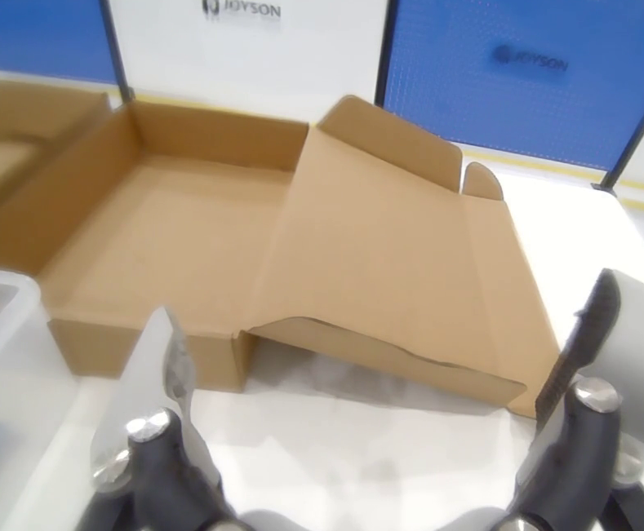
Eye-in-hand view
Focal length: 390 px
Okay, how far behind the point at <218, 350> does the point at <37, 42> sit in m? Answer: approx. 2.22 meters
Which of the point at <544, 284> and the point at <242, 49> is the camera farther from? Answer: the point at <242, 49>
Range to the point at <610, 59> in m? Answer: approx. 1.88 meters
